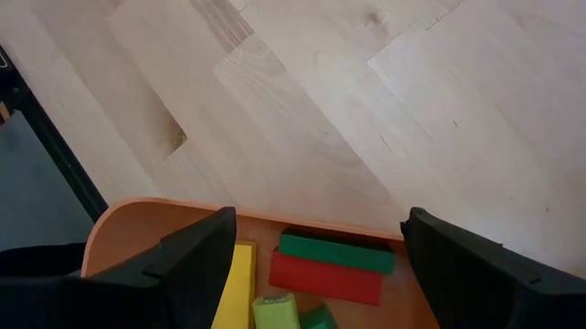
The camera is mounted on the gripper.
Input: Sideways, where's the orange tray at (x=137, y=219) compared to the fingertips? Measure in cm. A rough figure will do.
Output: 11 to the left
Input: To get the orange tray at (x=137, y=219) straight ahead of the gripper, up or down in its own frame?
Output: down
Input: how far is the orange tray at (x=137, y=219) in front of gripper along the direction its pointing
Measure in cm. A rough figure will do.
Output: 6
